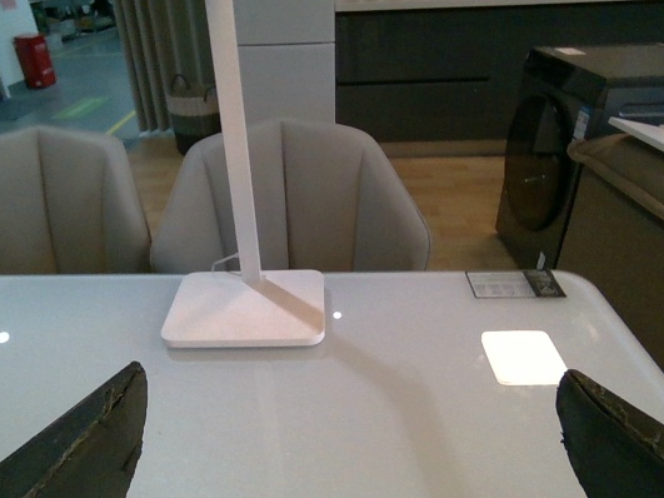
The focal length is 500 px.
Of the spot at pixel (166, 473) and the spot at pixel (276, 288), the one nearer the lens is the spot at pixel (166, 473).
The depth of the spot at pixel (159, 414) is 0.558 m.
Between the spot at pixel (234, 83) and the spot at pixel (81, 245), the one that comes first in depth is the spot at pixel (234, 83).
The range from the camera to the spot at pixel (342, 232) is 0.945 m.
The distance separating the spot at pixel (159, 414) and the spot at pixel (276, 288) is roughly 0.260 m.
